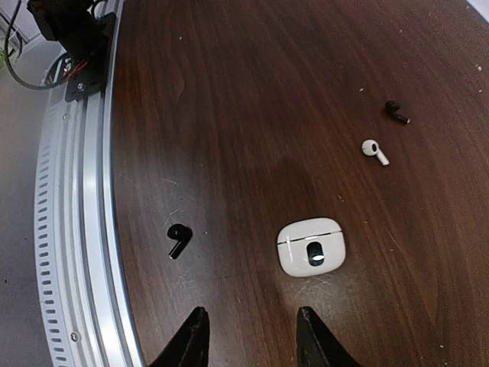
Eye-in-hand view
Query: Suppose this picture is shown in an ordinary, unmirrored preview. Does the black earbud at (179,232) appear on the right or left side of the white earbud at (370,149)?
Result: left
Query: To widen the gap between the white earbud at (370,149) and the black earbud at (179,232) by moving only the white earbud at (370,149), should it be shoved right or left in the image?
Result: right
